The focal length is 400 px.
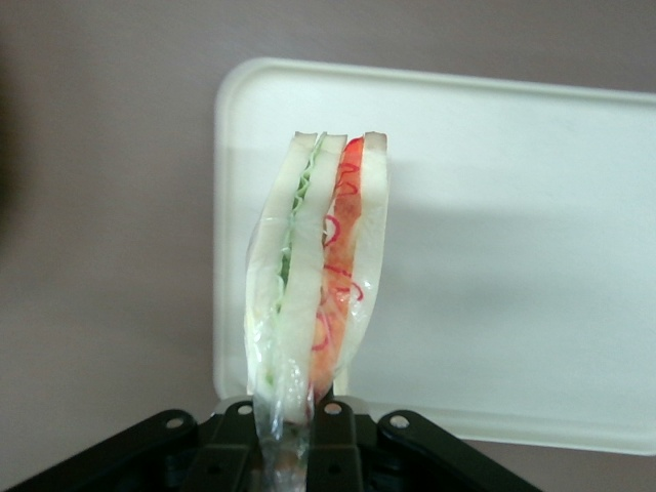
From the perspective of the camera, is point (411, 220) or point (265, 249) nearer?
point (265, 249)

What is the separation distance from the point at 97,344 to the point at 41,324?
46mm

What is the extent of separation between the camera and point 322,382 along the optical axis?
11.8cm

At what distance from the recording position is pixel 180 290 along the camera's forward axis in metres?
0.30

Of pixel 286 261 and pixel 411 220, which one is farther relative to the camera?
pixel 411 220

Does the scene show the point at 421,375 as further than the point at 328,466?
Yes

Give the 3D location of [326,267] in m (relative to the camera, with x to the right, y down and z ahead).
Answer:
(-0.001, 0.005, 0.127)

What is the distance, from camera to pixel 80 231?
29.0 centimetres

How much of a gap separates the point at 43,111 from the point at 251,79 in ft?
0.47

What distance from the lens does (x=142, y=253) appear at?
294 millimetres

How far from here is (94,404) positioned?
0.33m

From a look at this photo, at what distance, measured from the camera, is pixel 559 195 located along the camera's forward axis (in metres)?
0.27

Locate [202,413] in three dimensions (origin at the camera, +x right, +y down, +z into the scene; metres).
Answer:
(-0.108, 0.137, 0.333)

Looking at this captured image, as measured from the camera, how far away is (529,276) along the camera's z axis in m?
0.29

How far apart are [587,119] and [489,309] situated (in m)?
0.14

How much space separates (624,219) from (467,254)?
0.11m

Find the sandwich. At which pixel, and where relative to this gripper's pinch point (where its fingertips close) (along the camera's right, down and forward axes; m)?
(320, 267), offset (0.009, -0.047, -0.037)

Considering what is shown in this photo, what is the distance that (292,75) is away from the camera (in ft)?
0.84
